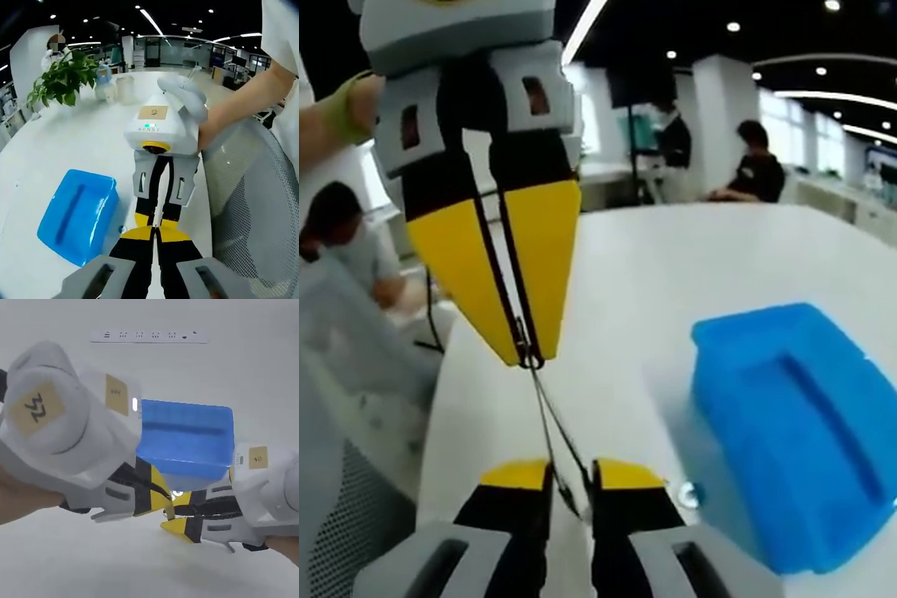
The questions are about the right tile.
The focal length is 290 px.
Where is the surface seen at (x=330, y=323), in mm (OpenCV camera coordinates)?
(-212, 15, 152)

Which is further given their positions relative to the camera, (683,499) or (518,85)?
(683,499)

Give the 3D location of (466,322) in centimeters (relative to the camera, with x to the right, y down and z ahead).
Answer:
(-15.2, 2.5, 30.5)

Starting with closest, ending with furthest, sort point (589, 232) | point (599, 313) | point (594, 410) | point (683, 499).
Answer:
point (683, 499) → point (594, 410) → point (599, 313) → point (589, 232)

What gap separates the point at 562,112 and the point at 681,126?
2.513 meters

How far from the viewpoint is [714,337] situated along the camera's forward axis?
0.186m

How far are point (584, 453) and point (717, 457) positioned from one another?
87 mm

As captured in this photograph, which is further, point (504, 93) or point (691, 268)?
point (691, 268)

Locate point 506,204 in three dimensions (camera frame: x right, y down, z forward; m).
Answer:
(-0.025, -0.026, 0.073)

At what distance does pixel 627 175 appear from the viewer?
1928mm

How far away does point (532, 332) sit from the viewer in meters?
0.078

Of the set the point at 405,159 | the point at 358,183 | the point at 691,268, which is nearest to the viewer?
the point at 405,159

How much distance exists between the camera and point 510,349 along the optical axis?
7.9 centimetres

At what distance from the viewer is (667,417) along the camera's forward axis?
184 mm

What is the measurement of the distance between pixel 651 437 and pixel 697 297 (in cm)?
19.5

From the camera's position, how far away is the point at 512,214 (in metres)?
0.073

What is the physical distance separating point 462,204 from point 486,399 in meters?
0.176

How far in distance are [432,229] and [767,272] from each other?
429 mm

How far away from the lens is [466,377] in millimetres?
226

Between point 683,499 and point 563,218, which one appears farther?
point 683,499

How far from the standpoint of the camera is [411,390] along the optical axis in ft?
0.674

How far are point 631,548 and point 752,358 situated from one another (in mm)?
195

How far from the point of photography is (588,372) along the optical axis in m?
0.229
